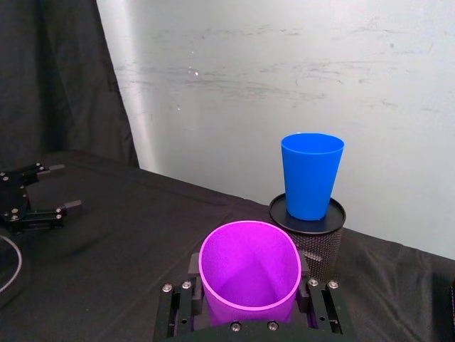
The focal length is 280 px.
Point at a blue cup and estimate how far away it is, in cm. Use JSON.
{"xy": [311, 154], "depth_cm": 26.1}
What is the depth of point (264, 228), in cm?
15.7
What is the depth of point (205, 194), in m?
0.546
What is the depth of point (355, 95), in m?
0.623
